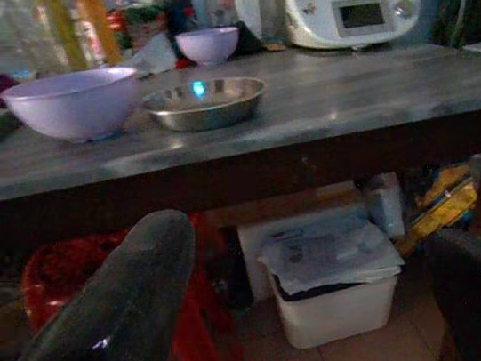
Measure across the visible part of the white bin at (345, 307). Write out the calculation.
Physical size ≈ 30.5 cm
Opposite edges: (279, 311), (390, 305)
Apparent size = √((390 − 279)² + (311 − 305)²) = 111 px
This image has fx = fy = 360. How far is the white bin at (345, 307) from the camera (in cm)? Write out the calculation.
Depth = focal length × physical size / apparent size = 360 × 30.5 / 111 = 98.9 cm
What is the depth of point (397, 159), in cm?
46.4
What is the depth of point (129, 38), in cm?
76.9
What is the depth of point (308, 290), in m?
0.876
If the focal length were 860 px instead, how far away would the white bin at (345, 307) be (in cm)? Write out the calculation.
Depth = focal length × physical size / apparent size = 860 × 30.5 / 111 = 236.3 cm
